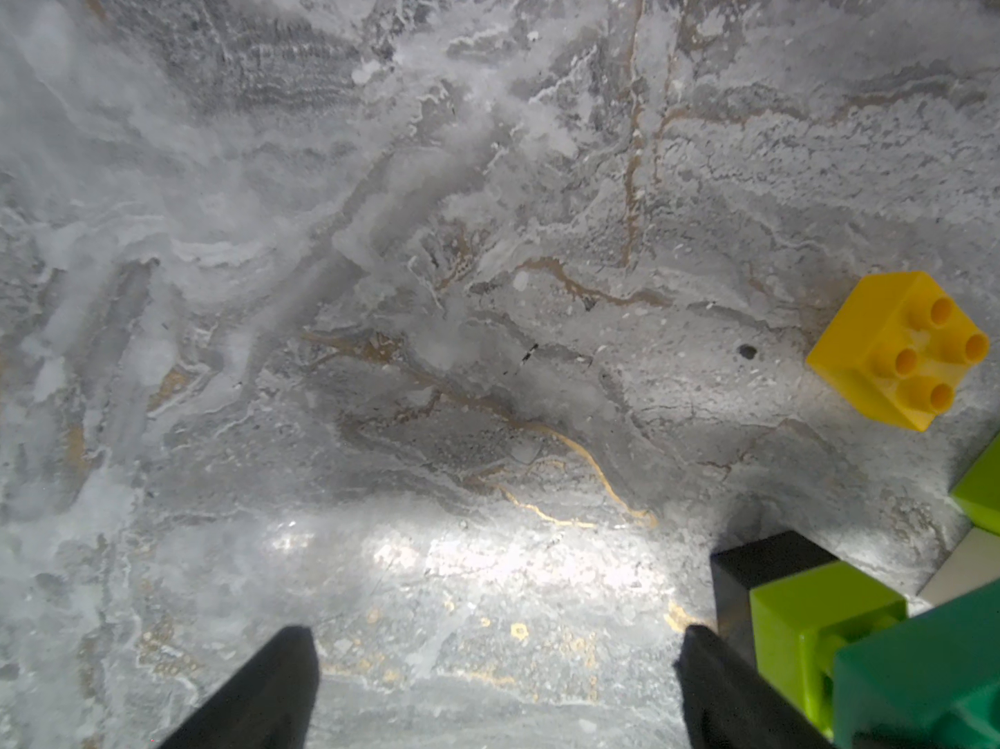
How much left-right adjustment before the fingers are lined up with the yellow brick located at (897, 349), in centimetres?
11.0 centimetres right, roughly.
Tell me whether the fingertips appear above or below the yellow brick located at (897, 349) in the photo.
The fingertips appear below the yellow brick located at (897, 349) in the photo.
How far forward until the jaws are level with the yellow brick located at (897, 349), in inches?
About 2.3 inches along the axis.
